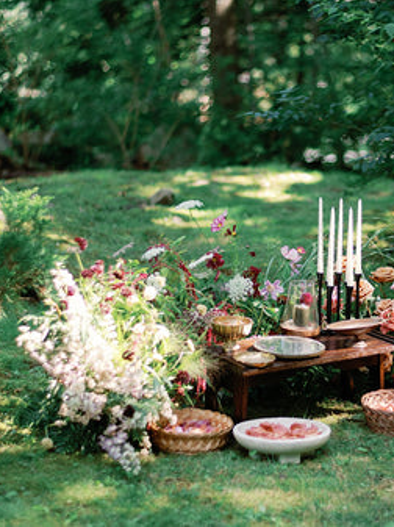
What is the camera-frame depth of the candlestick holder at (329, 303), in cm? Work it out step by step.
Edges: (330, 285), (329, 323)
Physical size across the line of sight ≈ 25.1 cm
Apparent size = √((330 - 329)² + (323 - 285)²) = 38 px
Focal length ≈ 740 px
Distance = focal length · physical size / apparent size = 740 · 25.1 / 38 = 488.8 cm
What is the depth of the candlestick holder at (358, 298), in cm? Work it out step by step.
Edges: (358, 273), (358, 318)
Physical size across the line of sight ≈ 29.3 cm
Apparent size = 318 - 273 = 45 px
Distance = focal length · physical size / apparent size = 740 · 29.3 / 45 = 481.8 cm
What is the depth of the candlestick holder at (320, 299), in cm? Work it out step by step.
Edges: (320, 271), (320, 327)
Physical size across the line of sight ≈ 35.2 cm
Apparent size = 327 - 271 = 56 px
Distance = focal length · physical size / apparent size = 740 · 35.2 / 56 = 465.1 cm
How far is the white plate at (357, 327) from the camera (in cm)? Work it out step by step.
Edges: (325, 328), (380, 324)
Physical size across the line of sight ≈ 34.7 cm
Apparent size = √((380 - 325)² + (328 - 324)²) = 55 px
Distance = focal length · physical size / apparent size = 740 · 34.7 / 55 = 466.9 cm
